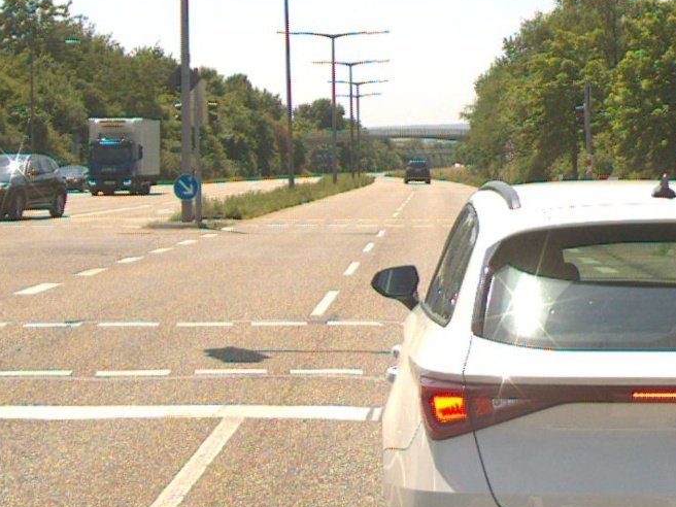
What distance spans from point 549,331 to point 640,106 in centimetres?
6006

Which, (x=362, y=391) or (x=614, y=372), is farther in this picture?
(x=362, y=391)

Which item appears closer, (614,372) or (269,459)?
(614,372)

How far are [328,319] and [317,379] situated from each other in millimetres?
4252

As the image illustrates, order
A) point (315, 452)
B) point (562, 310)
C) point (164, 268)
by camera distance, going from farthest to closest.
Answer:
1. point (164, 268)
2. point (315, 452)
3. point (562, 310)

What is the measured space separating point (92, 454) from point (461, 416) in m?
4.78

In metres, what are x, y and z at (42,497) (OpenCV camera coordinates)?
(-1.33, 1.05, 7.77)

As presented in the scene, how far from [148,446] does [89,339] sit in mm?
5668

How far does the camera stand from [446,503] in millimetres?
4323

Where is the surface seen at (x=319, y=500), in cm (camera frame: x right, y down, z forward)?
(-8, 108, 773)

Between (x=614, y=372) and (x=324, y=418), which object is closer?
(x=614, y=372)

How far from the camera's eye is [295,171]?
230 feet

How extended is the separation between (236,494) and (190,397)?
3389 millimetres

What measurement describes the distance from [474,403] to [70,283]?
17541 mm

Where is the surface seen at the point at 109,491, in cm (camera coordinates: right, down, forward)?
(-106, 106, 802)

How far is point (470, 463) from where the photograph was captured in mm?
4330

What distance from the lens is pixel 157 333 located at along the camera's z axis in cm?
1527

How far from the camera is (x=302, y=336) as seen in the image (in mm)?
14929

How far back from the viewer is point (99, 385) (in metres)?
11.8

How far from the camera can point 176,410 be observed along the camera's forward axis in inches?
412

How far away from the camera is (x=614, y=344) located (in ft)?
13.9

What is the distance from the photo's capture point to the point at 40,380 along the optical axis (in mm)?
11862

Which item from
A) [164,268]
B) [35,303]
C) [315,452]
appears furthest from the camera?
[164,268]
